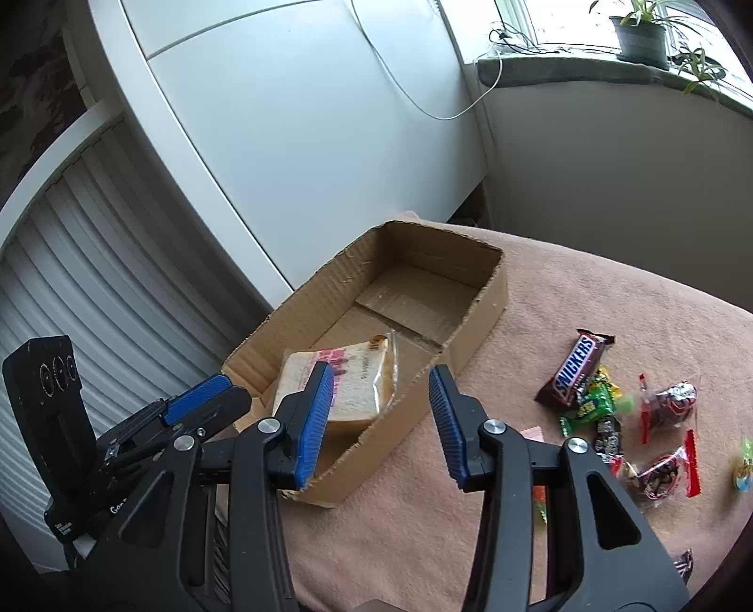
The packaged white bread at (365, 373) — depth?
218 mm.
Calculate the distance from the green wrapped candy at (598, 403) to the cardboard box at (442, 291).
196 mm.
